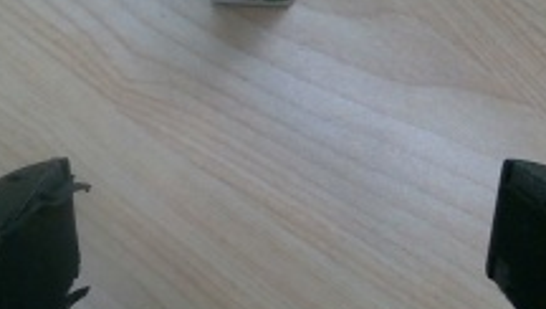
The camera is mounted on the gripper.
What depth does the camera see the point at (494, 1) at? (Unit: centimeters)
~19.8 centimeters
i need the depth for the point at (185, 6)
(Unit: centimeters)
~18.3 centimeters
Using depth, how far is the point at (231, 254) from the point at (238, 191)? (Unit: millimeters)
~21 millimeters
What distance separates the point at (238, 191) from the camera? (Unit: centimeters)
~18.4 centimeters
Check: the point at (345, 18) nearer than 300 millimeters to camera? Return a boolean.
true
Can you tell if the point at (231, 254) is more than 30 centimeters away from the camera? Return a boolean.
false
